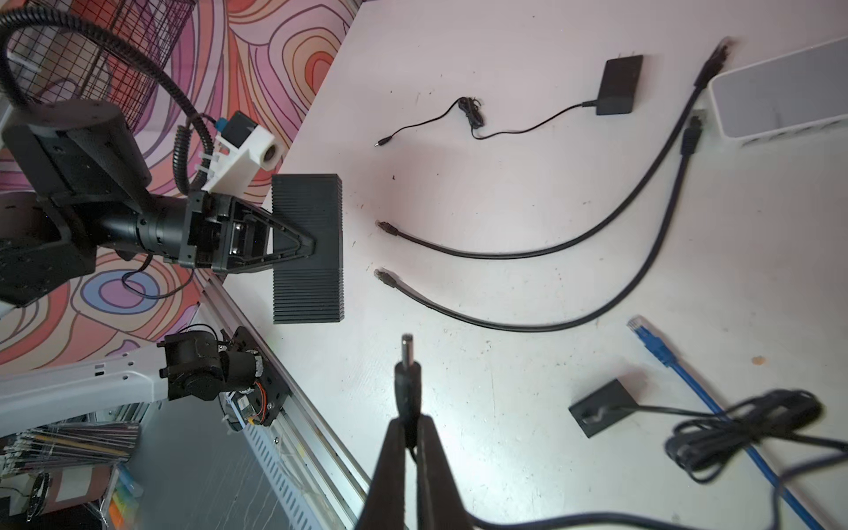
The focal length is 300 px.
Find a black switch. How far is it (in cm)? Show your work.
Location: (305, 294)
Opposite edges: (306, 174), (308, 322)
Span in the image = sqrt((308 - 306)**2 + (322 - 174)**2) = 148 px
True span ~ 13.9 cm
Distance = focal length * true span / span in the image = 300 * 13.9 / 148 = 28.2 cm
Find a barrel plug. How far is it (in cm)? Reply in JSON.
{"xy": [407, 372], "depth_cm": 9.3}
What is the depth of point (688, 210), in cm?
28.3
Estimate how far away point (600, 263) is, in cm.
31.0
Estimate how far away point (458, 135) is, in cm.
45.0
